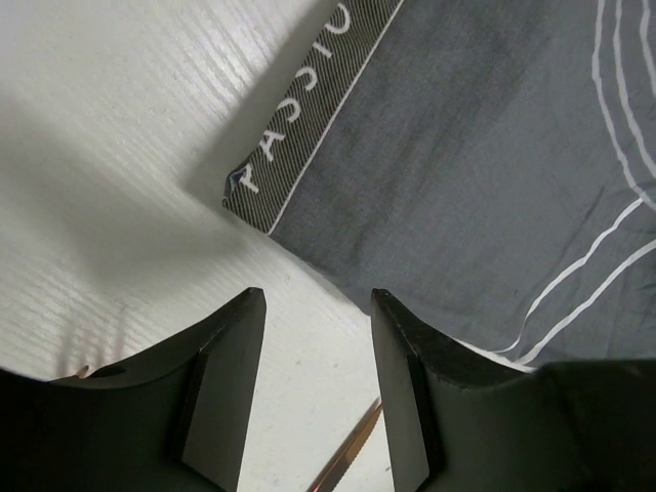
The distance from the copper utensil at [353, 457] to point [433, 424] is 0.230m.
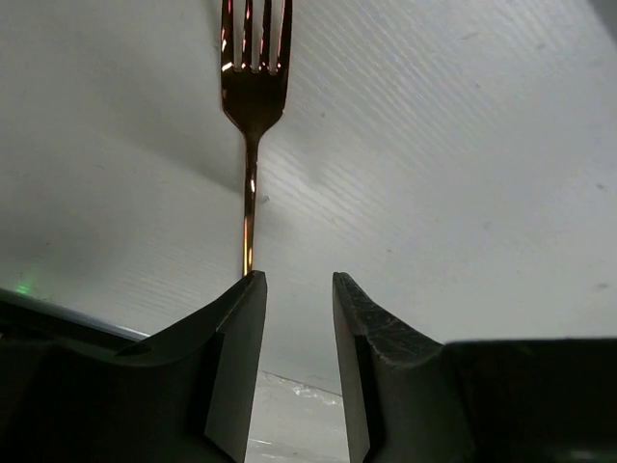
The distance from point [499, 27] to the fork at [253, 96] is 0.089m.
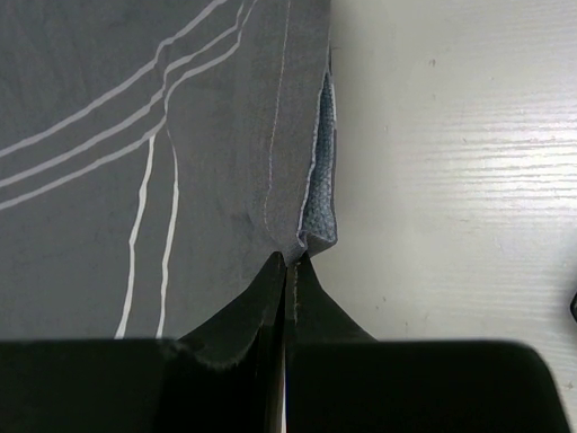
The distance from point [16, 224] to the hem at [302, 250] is 0.357m.
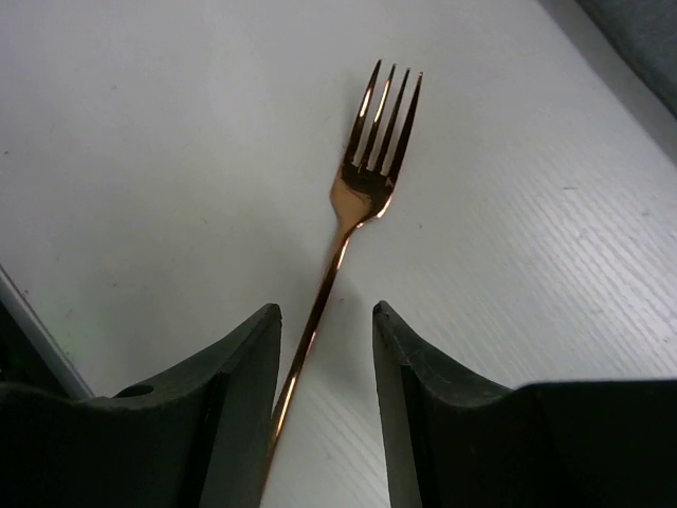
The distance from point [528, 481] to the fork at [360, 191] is 0.138m.
